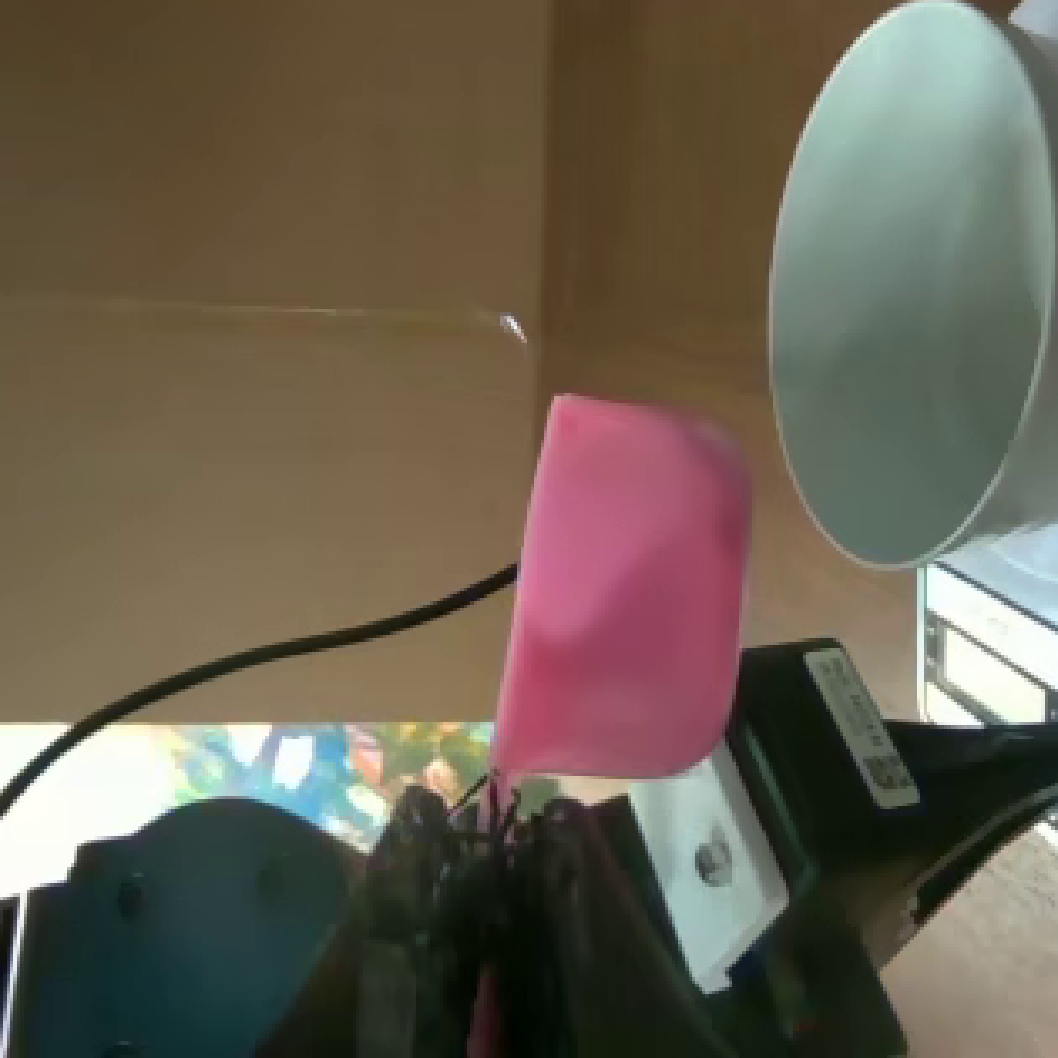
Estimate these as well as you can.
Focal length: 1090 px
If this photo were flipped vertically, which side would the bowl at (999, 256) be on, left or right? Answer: Right
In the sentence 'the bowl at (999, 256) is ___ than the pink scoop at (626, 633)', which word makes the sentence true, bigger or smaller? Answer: Bigger
